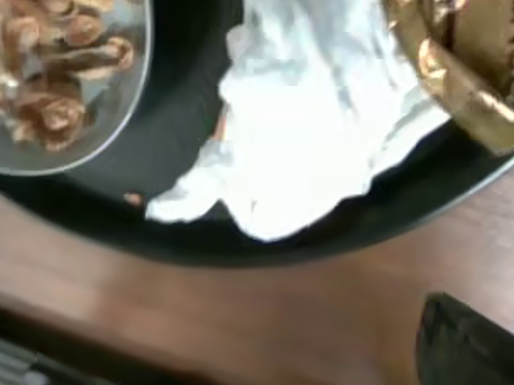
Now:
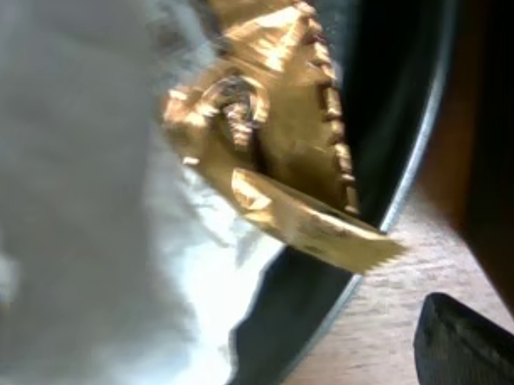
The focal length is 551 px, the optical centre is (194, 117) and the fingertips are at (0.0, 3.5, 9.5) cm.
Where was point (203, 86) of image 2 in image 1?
out of view
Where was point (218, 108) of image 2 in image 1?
out of view
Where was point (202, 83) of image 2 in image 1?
out of view
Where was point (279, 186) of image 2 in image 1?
[455, 61]
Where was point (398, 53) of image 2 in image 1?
out of view
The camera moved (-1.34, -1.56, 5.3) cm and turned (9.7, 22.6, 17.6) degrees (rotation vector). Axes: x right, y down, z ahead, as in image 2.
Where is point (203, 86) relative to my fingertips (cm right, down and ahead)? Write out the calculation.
Match in image 1: out of view, so can't triangulate
Estimated depth ≈ 11.4 cm
Right of the camera = (x - centre x) * depth / focal length = (203 - 194) * 11.4 / 551 = 0.2 cm
Down from the camera = (y - centre y) * depth / focal length = (86 - 117) * 11.4 / 551 = -0.6 cm
From the fingertips = (right, down, depth) - fingertips = (0.2, -0.6, 11.4) - (0.0, 3.5, 9.5) = (0.2, -4.1, 1.9) cm
Between the fingers? no
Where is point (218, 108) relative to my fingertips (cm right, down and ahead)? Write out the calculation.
Match in image 1: out of view, so can't triangulate
Estimated depth ≈ 11.6 cm
Right of the camera = (x - centre x) * depth / focal length = (218 - 194) * 11.6 / 551 = 0.5 cm
Down from the camera = (y - centre y) * depth / focal length = (108 - 117) * 11.6 / 551 = -0.2 cm
From the fingertips = (right, down, depth) - fingertips = (0.5, -0.2, 11.6) - (0.0, 3.5, 9.5) = (0.5, -3.7, 2.1) cm
Between the fingers? no
